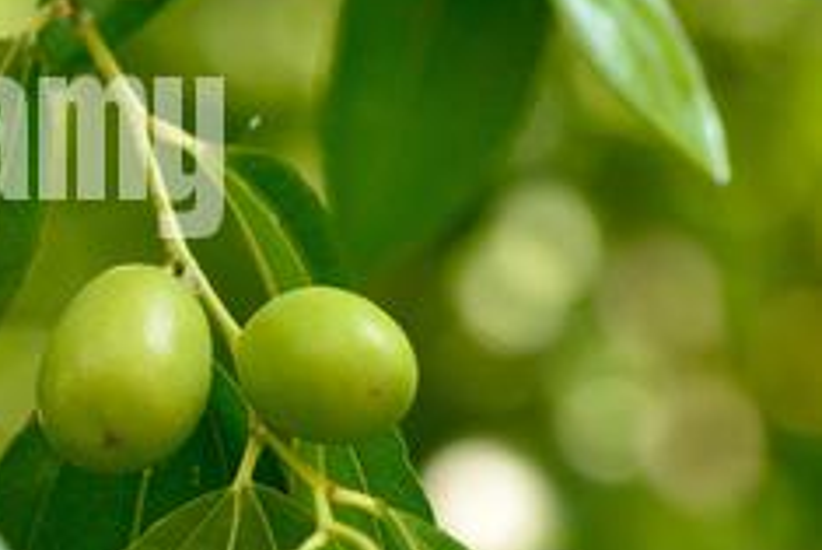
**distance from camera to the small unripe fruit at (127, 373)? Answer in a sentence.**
Relative to the camera, the small unripe fruit at (127, 373) sits at a depth of 0.315 meters.

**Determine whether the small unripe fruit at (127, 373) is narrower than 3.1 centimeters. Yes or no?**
Yes

